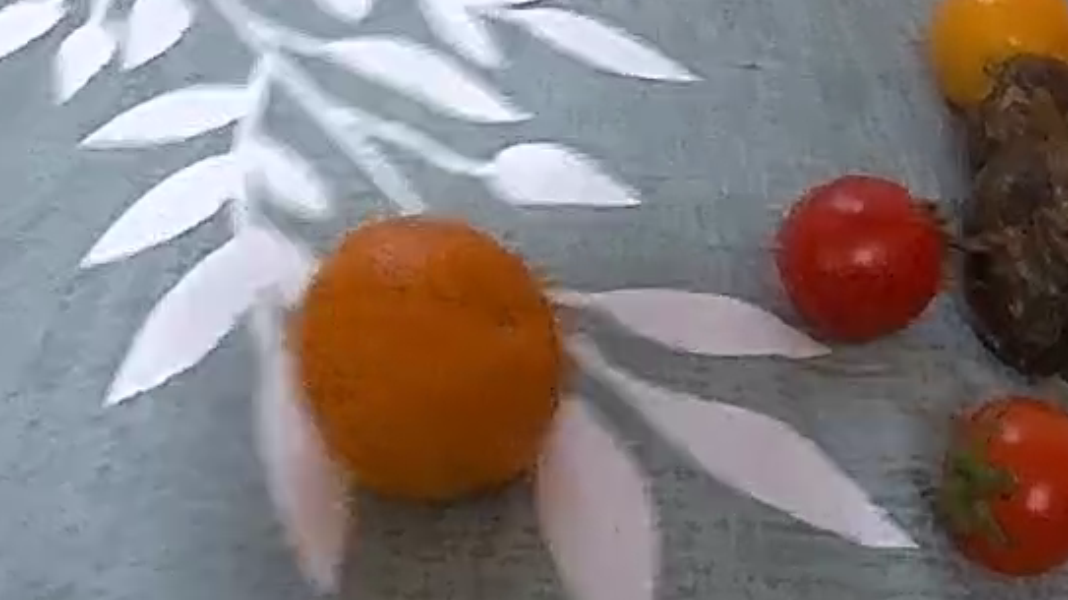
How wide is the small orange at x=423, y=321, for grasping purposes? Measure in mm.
36 millimeters
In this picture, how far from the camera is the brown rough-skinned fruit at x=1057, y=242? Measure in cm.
18.7 centimeters
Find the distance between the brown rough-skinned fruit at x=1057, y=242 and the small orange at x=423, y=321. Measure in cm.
11.9 centimeters
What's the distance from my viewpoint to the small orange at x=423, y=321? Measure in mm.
158 millimeters
